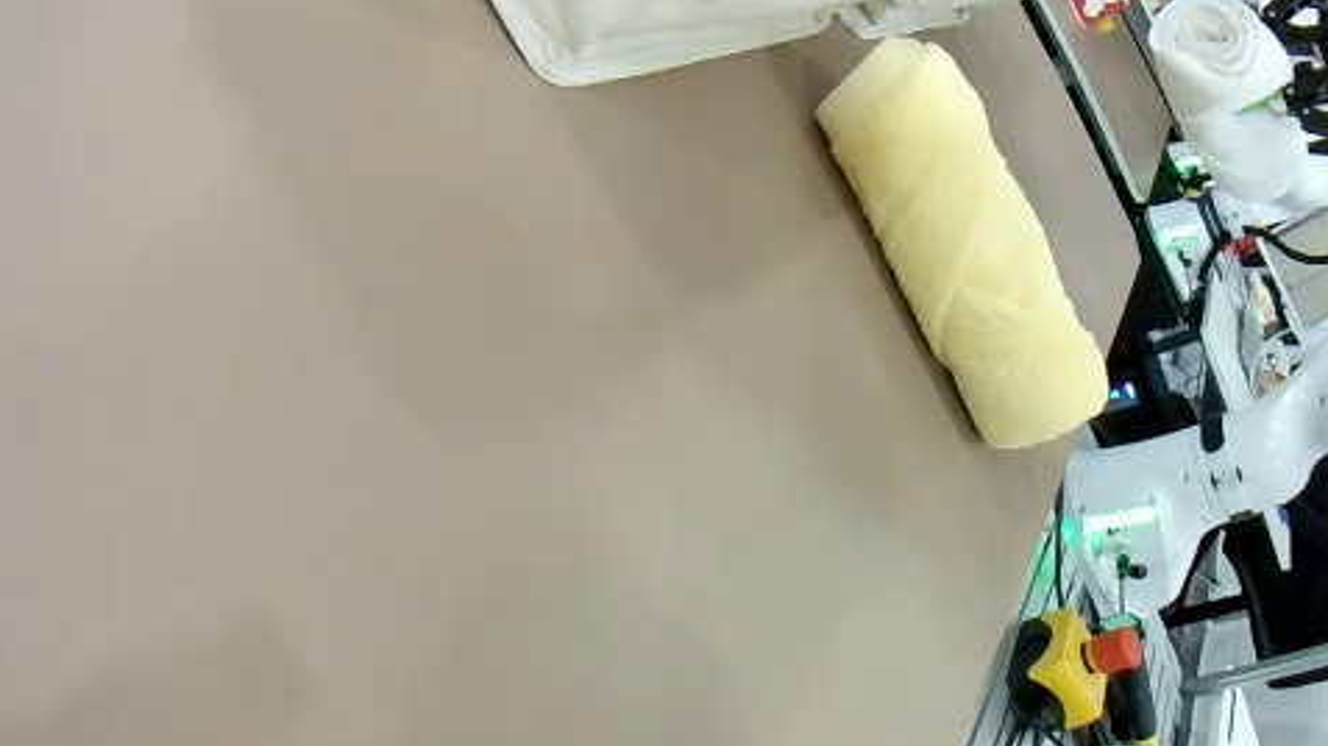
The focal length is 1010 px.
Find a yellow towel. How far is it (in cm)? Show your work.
Location: (961, 235)
Edges: (869, 55), (1060, 436)
Size in pixels = sqrt((1060 - 869)^2 + (436 - 55)^2) = 426 px
Real size ≈ 21.8 cm
Depth = focal length * real size / size in pixels = 1010 * 21.8 / 426 = 51.7 cm
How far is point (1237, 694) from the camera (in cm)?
132.0
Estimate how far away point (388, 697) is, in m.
0.228
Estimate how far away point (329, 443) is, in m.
0.233
